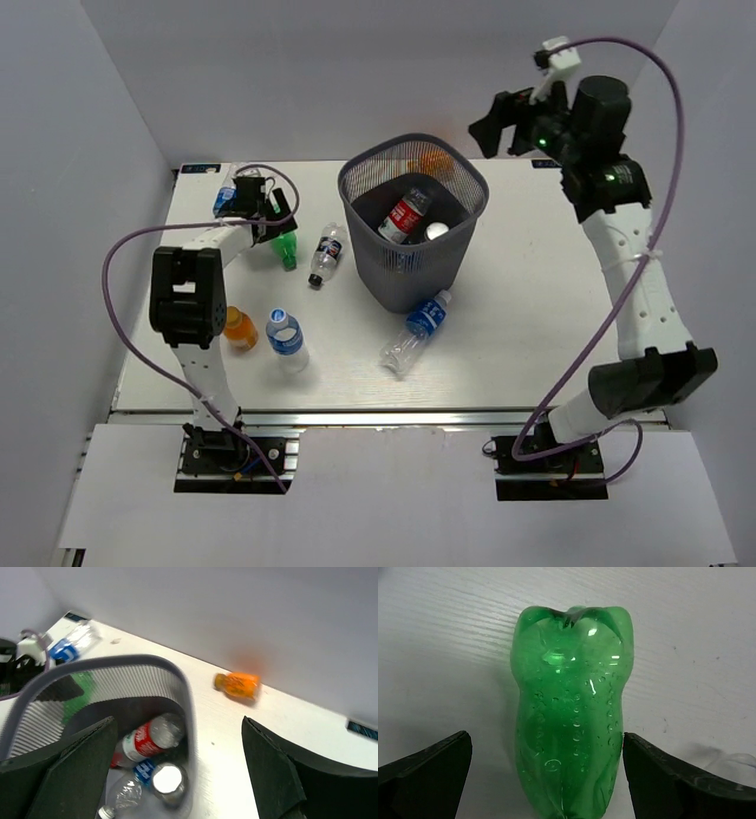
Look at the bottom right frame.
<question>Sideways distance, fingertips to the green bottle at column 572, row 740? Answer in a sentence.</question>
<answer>For the fingers to line up with the green bottle at column 572, row 740, the hand should shift 0.013 metres right.</answer>
